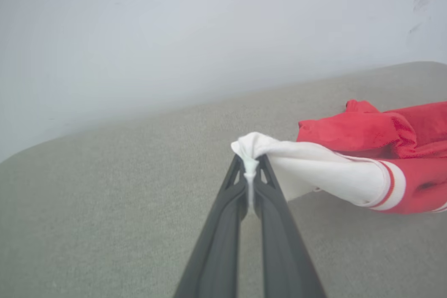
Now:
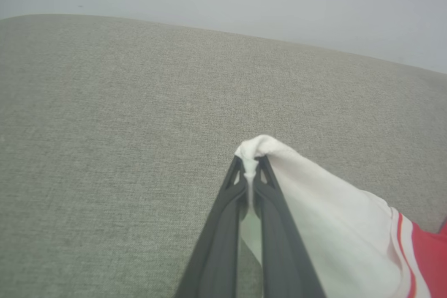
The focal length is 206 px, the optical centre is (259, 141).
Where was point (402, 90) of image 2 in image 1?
[335, 114]
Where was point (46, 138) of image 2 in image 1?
[84, 271]
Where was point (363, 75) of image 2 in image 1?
[301, 113]
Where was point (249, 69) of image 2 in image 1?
[210, 147]
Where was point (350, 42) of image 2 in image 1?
[292, 66]
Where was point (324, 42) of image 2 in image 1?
[270, 74]
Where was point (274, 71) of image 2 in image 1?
[230, 141]
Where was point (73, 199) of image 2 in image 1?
out of view
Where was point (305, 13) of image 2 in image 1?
[244, 59]
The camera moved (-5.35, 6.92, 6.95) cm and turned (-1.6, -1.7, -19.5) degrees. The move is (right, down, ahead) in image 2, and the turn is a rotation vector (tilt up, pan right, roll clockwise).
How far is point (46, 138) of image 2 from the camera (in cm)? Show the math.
In image 1: (84, 271)
Lens distortion: too large to triangulate
Depth ≈ 15.7 cm
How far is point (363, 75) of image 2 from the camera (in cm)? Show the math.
In image 1: (301, 113)
Lens distortion: small
Without the rotation = (301, 113) rotated by (1.6, 1.7, 19.5) degrees = (315, 124)
Disparity in y = 124 − 75 = 49 px
Pixels from centre = 124 − 141 = -17 px
Depth = (focal length × move down − pixels from centre × move ahead) ÷ disparity = (206 × 6.92 − (-17) × 6.95) ÷ 49 = (1425.52 − (-118.15)) ÷ 49 = 1543.67 ÷ 49 = 31.5 cm
